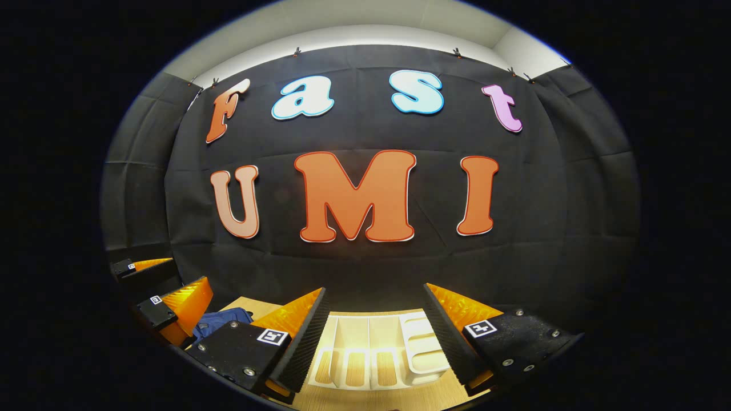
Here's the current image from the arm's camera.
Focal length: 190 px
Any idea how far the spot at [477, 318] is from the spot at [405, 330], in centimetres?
34.3 centimetres.
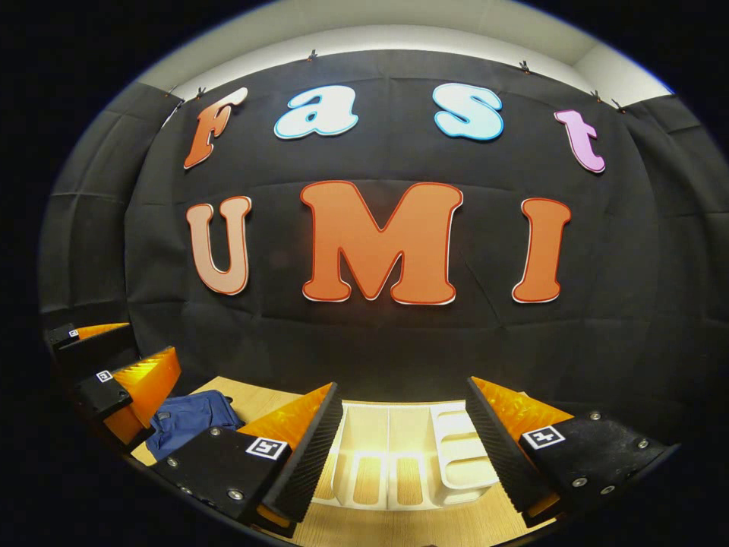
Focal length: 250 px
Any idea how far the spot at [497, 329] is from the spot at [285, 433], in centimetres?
53.7 centimetres.
